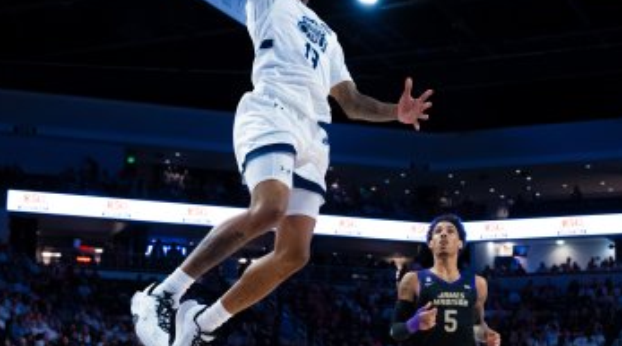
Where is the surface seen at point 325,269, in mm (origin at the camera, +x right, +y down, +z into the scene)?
(456, 3097, 37437)

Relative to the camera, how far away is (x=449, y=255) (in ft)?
23.4

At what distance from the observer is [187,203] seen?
35145mm

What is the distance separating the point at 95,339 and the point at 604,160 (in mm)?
20106

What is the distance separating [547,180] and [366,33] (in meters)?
15.9

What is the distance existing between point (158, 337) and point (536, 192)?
40.5 m

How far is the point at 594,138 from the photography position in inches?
1512

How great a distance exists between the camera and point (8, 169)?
32.7 meters

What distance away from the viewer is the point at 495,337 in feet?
22.7

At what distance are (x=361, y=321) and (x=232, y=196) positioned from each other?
18.3 ft

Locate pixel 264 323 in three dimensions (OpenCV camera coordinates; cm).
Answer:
(-130, 417, 3244)

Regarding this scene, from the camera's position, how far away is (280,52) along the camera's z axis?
544 centimetres

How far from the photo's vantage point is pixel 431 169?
40.3 m

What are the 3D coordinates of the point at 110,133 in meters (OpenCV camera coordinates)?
(-6.18, -1.21, 35.75)

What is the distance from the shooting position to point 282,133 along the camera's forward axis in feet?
17.0

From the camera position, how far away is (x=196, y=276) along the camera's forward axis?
17.6ft

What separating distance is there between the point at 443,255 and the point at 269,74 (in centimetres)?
223
